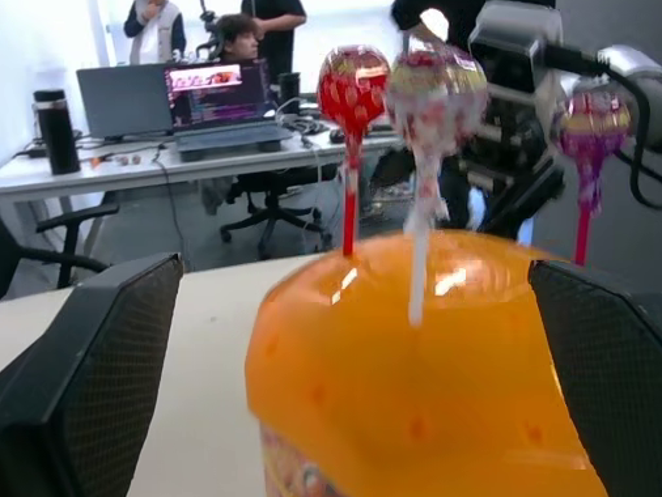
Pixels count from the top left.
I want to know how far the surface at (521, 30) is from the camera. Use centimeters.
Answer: Roughly 29.7 centimeters.
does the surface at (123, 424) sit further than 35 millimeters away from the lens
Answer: yes
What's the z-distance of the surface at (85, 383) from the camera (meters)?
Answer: 0.062 meters, roughly.
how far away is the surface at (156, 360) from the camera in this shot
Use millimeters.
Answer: Close to 85 millimeters.
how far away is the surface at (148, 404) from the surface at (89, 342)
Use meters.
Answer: Close to 0.021 meters.
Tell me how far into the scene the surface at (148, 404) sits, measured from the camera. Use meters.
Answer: Approximately 0.081 meters.
